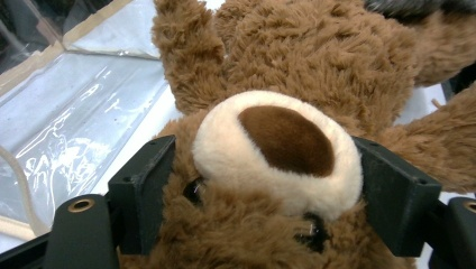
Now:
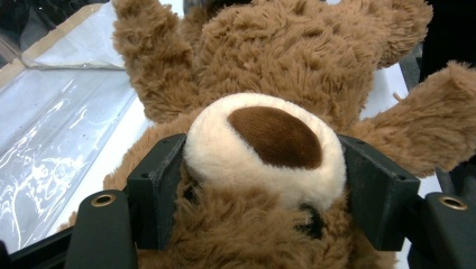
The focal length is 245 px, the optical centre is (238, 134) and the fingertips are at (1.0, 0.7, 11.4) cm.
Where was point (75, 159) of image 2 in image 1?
[105, 143]
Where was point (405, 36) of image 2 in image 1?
[453, 54]
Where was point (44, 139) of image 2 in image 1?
[78, 120]
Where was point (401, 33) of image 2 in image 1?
[449, 50]
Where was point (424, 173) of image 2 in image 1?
[465, 188]
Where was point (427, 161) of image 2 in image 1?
[467, 175]
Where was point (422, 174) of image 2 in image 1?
[462, 189]
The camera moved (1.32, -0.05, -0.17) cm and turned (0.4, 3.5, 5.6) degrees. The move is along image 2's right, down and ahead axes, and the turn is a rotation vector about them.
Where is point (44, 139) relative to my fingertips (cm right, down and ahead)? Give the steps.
In image 1: (78, 120)
Lens distortion: small
Without the rotation = (78, 120) rotated by (-0.4, -3.5, -5.6) degrees = (55, 138)
Shift in x = 55 - 44 = 11 px
Pixels from centre = 55 - 238 = -183 px
Depth = (focal length * move right - pixels from centre * move ahead) / shift = (245 * 1.32 - (-183) * (-0.17)) / 11 = (323.4 - 31.11) / 11 = 292.29 / 11 = 26.6 cm
Right of the camera ≈ -21.4 cm
Down from the camera ≈ 0.5 cm
Offset = (right, down, depth) - fingertips = (-21.4, 0.5, 26.6) - (1.0, 0.7, 11.4) = (-22.4, -0.2, 15.2) cm
Would closing now pinch that exact spot? no
